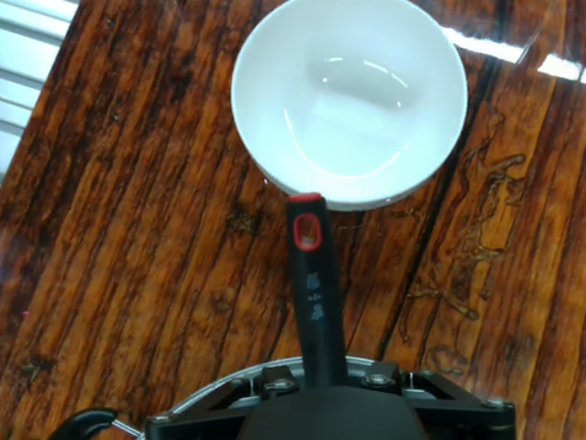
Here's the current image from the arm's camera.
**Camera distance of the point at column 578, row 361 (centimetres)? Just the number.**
38.3

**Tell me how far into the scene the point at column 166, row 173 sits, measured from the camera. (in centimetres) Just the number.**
43.5

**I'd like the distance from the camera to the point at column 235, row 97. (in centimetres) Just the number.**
37.0

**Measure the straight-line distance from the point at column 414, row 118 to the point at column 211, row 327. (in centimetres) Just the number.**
21.4

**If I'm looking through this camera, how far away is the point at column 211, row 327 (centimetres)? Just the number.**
40.4

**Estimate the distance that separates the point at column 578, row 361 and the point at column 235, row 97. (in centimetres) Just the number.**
30.2

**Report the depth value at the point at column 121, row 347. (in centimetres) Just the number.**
40.5

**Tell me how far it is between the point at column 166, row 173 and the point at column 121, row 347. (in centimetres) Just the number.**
13.2

